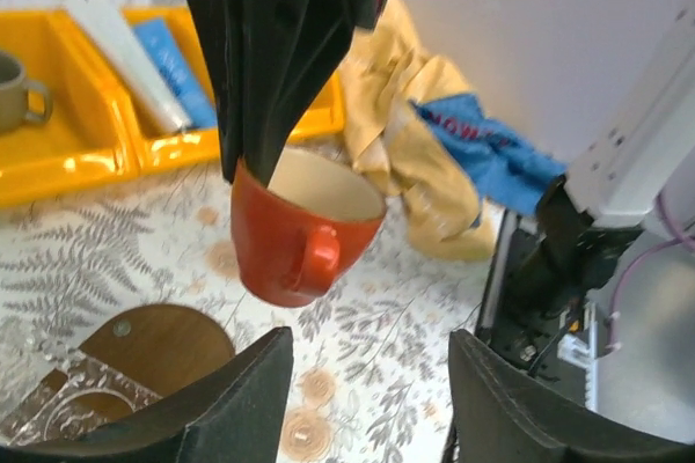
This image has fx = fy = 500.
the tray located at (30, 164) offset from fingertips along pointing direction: 234 mm.
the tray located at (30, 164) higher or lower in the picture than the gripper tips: Higher.
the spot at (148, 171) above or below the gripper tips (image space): Above.
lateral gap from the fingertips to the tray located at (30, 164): Left: 272 mm.
